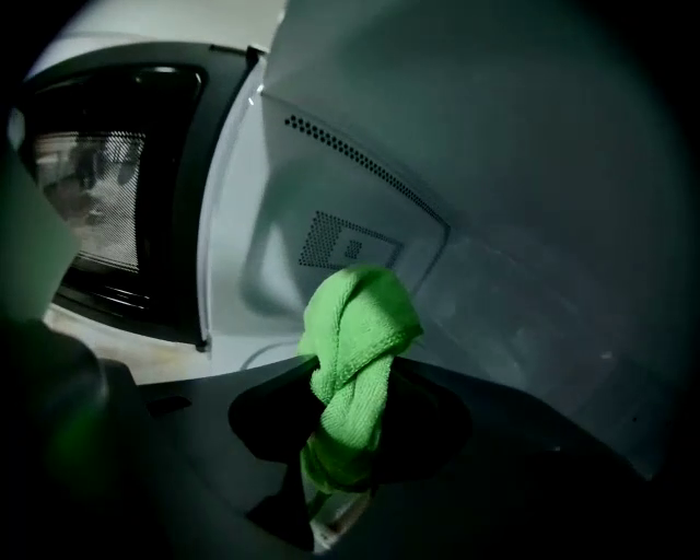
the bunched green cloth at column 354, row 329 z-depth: 86 mm
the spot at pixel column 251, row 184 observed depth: 92 mm
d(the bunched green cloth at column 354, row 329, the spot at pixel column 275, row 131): 130 mm
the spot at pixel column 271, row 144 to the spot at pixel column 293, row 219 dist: 57 mm
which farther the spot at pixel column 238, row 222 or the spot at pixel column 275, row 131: The spot at pixel column 238, row 222
